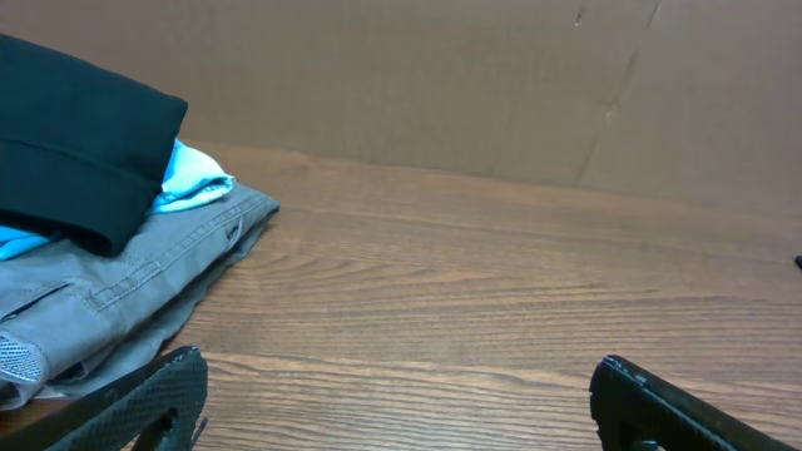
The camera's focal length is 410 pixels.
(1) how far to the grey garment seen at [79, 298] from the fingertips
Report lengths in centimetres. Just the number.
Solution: 20.8
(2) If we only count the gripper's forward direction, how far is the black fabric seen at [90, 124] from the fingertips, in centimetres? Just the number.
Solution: 21.5
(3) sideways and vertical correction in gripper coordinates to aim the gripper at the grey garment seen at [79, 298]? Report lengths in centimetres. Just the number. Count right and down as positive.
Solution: (-17.1, 5.6)
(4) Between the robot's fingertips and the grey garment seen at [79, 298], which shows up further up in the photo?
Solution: the grey garment seen at [79, 298]
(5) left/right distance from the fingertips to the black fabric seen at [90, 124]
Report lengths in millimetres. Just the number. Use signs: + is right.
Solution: -220
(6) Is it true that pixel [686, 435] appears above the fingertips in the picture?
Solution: no
